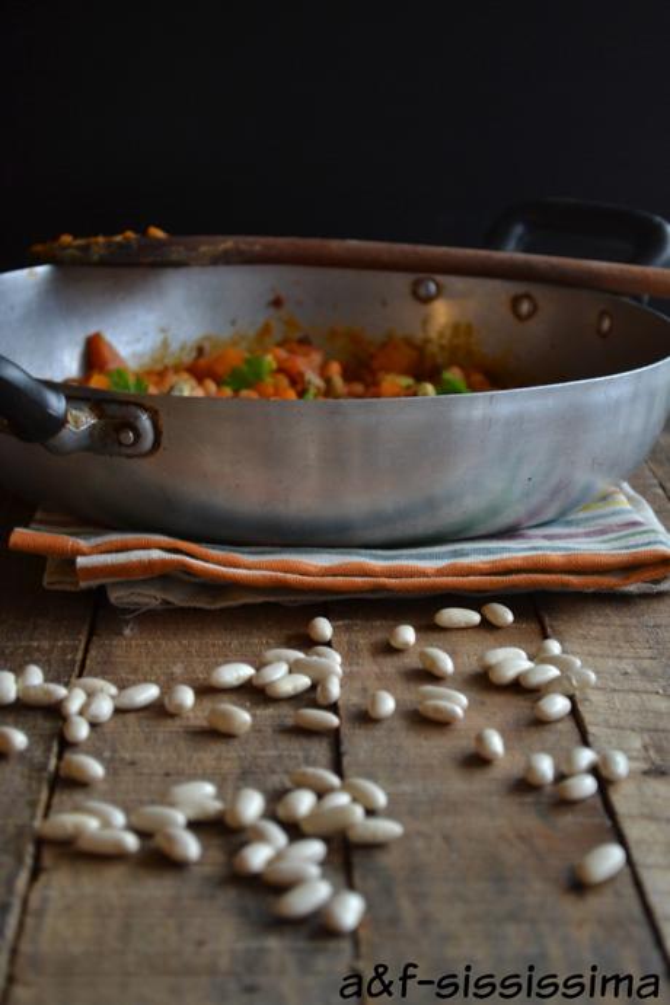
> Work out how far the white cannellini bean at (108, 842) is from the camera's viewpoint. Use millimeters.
457 millimeters
